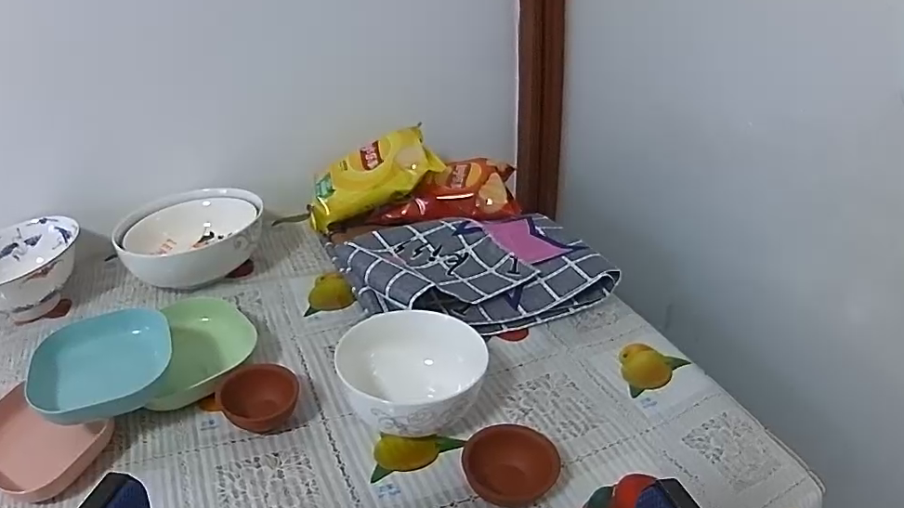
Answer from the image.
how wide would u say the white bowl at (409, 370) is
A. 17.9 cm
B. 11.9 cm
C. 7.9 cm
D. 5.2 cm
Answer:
B.
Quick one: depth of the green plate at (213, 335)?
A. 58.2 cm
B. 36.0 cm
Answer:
A.
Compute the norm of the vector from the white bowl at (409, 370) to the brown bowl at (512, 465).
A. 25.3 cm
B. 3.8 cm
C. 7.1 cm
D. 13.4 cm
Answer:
D.
